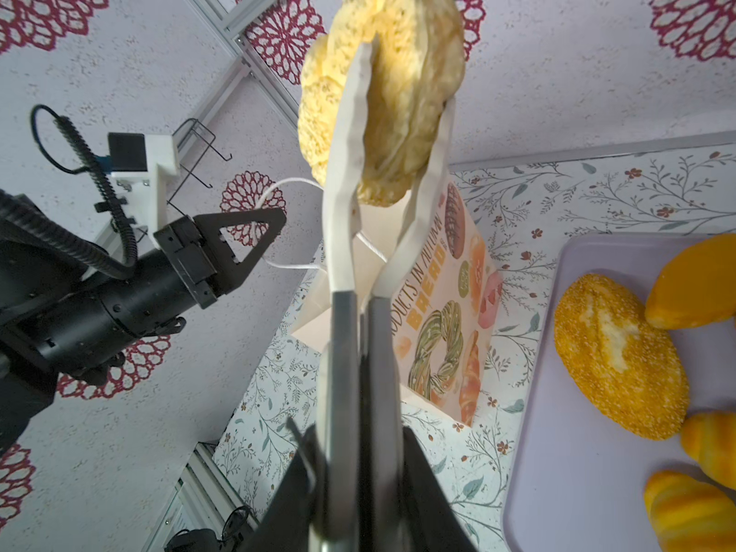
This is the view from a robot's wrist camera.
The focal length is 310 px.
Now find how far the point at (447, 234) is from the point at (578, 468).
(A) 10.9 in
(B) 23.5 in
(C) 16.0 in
A
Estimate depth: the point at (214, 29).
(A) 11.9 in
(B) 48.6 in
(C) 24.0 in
C
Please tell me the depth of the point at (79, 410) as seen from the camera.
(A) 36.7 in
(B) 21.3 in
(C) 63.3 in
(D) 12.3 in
B
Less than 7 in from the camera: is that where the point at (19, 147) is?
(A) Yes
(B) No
B
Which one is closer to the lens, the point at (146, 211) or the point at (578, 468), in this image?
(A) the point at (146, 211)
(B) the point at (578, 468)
A
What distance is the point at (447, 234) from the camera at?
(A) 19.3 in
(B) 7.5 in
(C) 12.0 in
C
